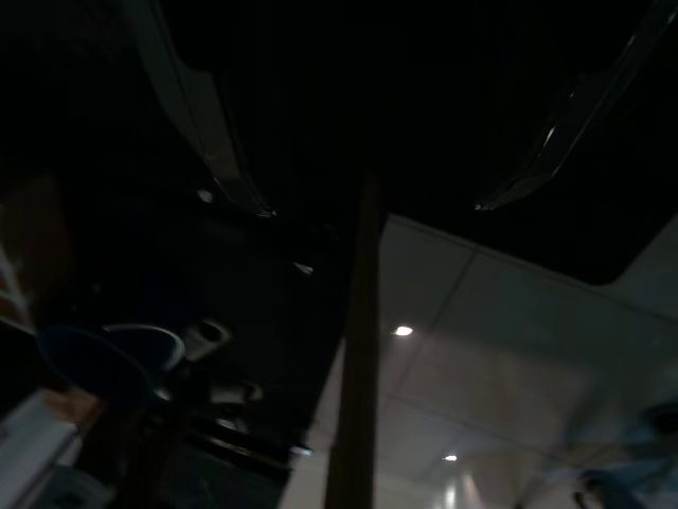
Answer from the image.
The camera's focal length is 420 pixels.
From the viewpoint of this photo, the spot at (624, 334) is 90.6 cm away.
The spot at (648, 427) sits 104.4 cm from the camera.
The distance from the spot at (554, 331) to the spot at (362, 299) is 56.4 cm.
From where the picture was taken, the spot at (554, 331) is about 94.4 cm away.
The spot at (366, 208) appears at a camera distance of 76.4 cm.
The camera sees the spot at (609, 336) at a depth of 91.6 cm.
The spot at (351, 354) lies at roughly 54.7 cm from the camera.
Measured point to point, the spot at (609, 336) and the spot at (648, 427) are 32.7 cm apart.
